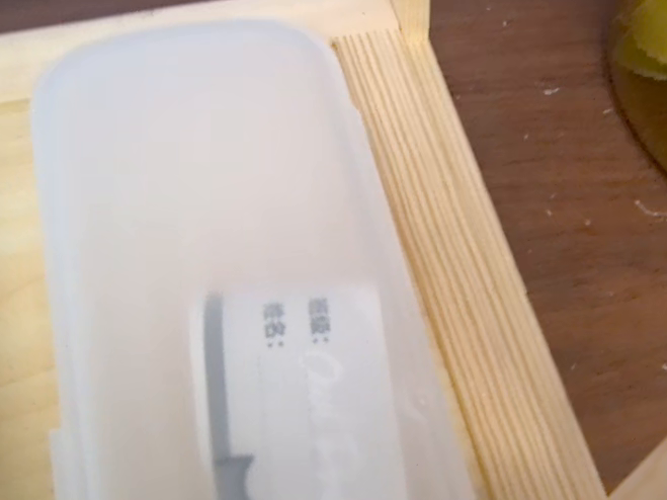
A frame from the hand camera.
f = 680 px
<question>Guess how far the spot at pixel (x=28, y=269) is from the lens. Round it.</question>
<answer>about 18cm</answer>
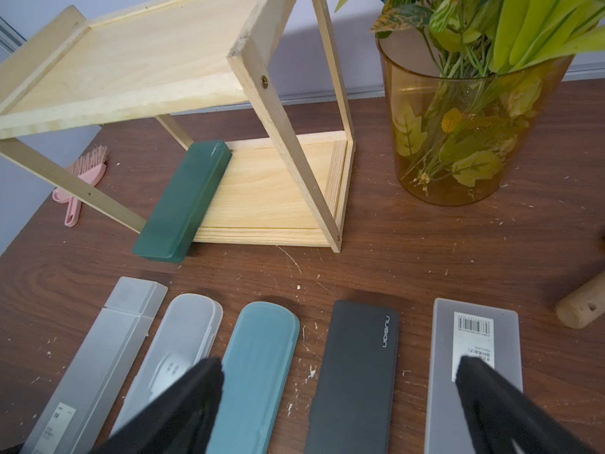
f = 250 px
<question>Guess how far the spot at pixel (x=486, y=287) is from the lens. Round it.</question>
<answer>about 25cm</answer>
